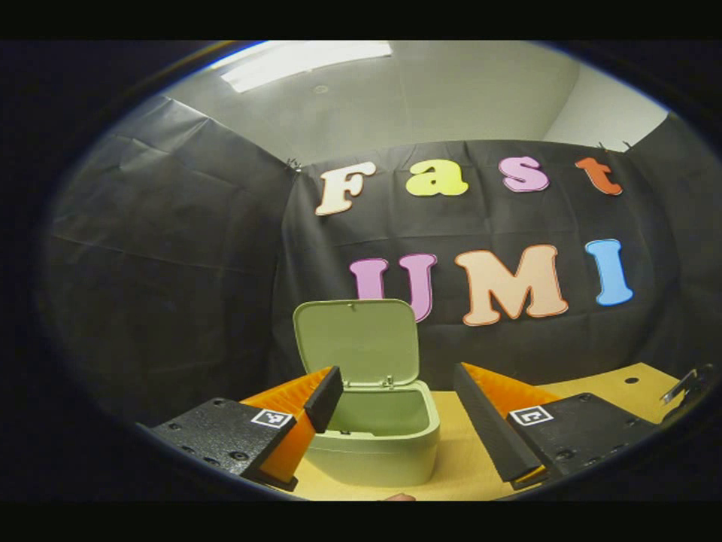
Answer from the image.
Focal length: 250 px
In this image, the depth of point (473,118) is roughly 134.8 centimetres.
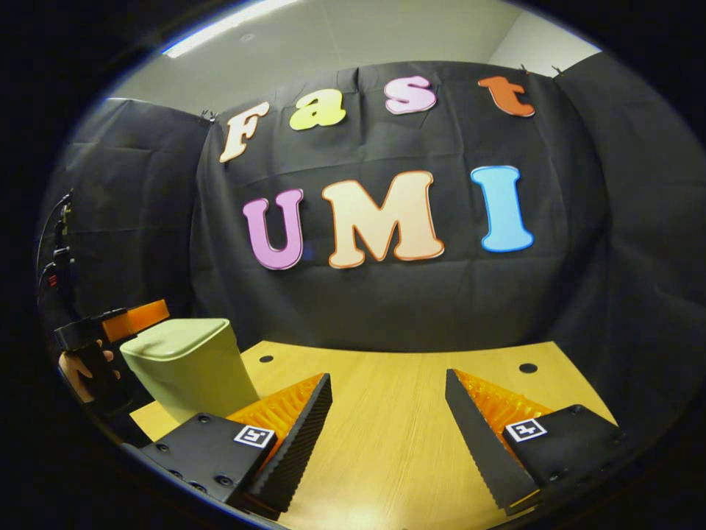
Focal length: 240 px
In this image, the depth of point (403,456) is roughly 27.7 centimetres.
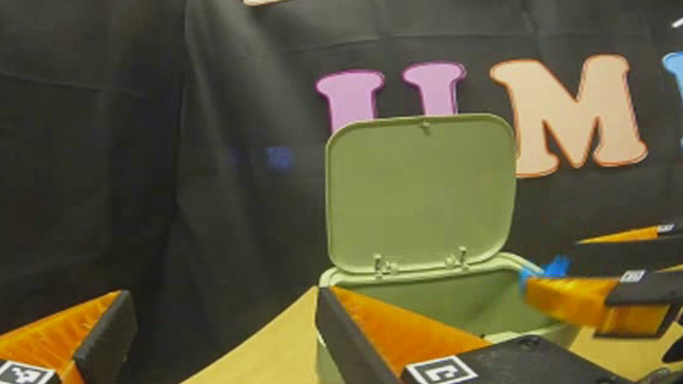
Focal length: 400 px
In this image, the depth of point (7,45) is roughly 39.5 centimetres.
